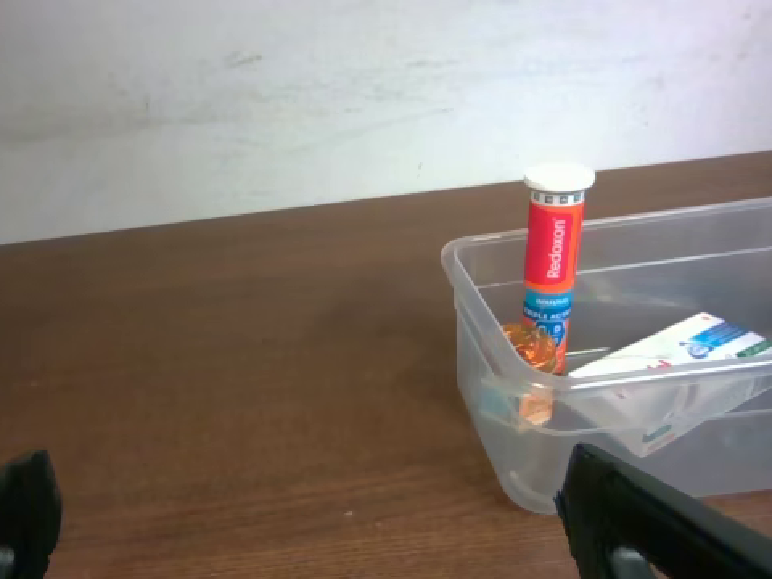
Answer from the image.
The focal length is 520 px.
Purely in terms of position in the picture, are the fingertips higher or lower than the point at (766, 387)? lower
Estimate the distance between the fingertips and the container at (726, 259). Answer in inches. 14.0 inches
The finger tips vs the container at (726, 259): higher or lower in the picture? lower
